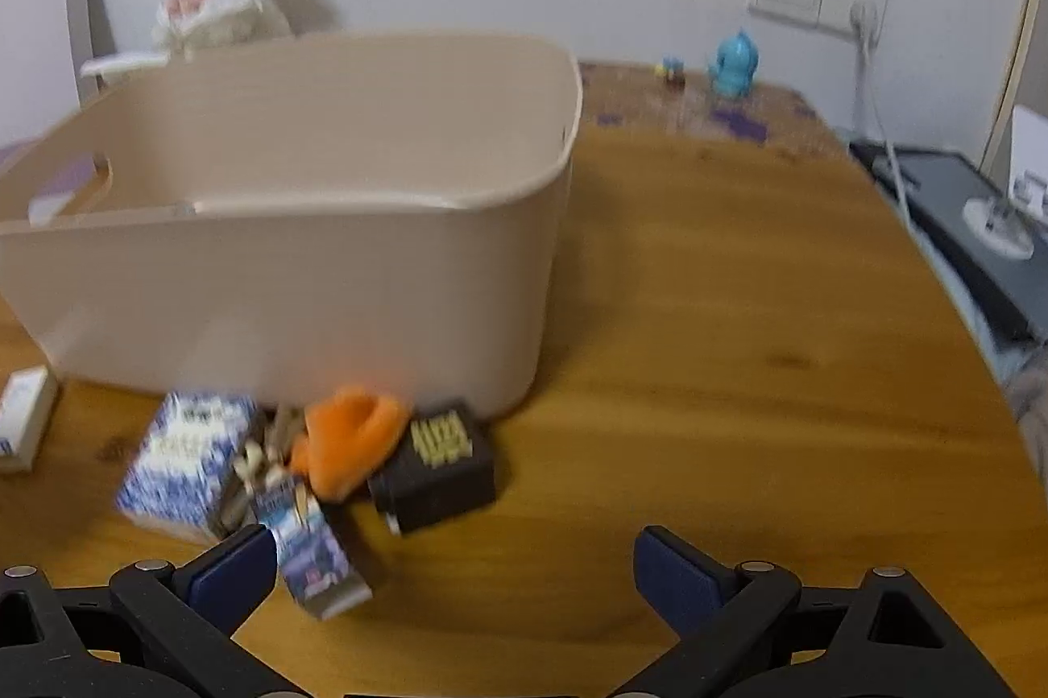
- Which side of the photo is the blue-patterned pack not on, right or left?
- right
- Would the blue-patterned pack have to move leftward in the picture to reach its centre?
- no
